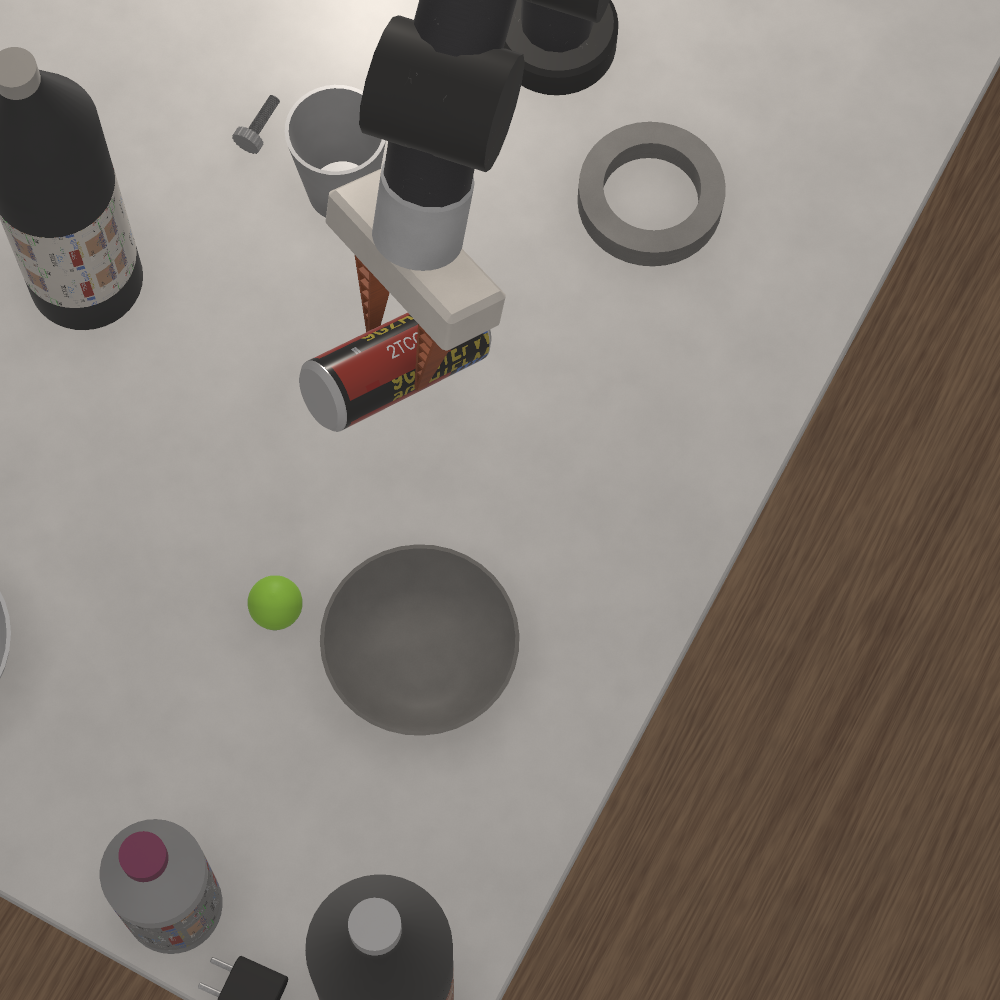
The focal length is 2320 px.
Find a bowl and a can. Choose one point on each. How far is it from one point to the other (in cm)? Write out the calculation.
Bowl: pixel (419, 640), depth ≈ 169.0 cm
Can: pixel (374, 373), depth ≈ 158.1 cm
Difference across the image ≈ 19.0 cm
Depth difference = 169.0 − 158.1 = 10.9 cm
Total distance = √(difference across the image² + depth difference²) = √(19.0² + 10.9²) = 21.9 cm
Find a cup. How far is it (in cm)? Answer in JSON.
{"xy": [330, 142], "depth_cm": 180.2}
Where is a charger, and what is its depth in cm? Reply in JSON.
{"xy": [248, 981], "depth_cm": 158.6}
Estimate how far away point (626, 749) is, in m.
1.668
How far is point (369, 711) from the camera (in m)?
1.649
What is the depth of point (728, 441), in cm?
175.2
